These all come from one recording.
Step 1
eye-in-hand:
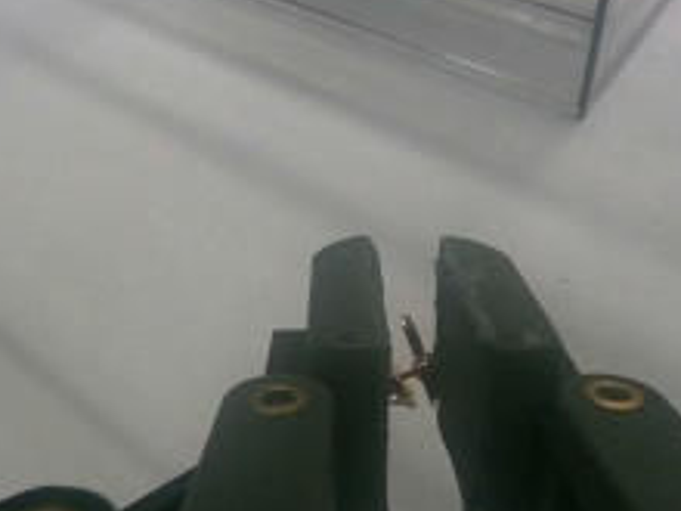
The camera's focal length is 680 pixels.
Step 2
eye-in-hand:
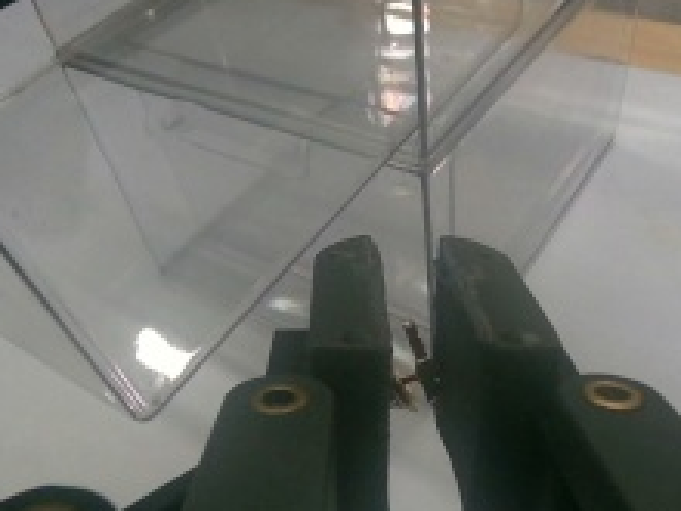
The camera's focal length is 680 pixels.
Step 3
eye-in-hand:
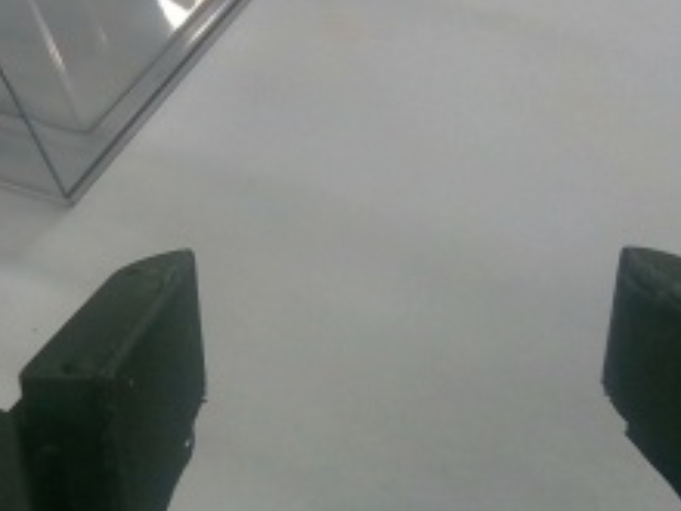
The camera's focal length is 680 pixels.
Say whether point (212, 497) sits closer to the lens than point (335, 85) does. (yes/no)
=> Yes.
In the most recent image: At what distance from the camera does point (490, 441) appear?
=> 175 millimeters.
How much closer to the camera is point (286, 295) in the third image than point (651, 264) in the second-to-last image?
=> 86 millimeters.
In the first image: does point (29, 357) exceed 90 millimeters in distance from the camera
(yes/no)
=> Yes.
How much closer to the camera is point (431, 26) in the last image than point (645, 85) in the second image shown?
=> 94 millimeters.
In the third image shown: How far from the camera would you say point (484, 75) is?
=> 274 millimeters.
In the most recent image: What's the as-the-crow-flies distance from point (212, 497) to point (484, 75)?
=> 192 millimeters.
